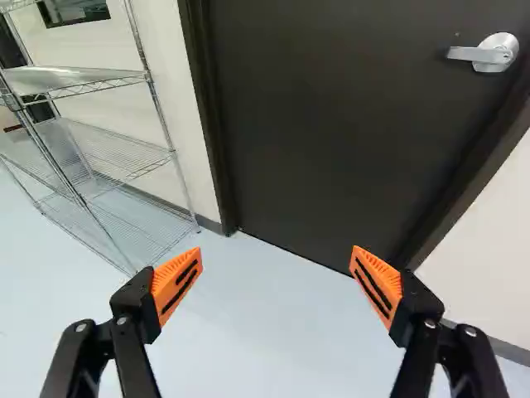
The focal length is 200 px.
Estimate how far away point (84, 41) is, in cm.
77.2
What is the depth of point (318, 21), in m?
0.502
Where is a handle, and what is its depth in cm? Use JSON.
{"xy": [489, 55], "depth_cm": 38.7}
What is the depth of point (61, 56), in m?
0.896
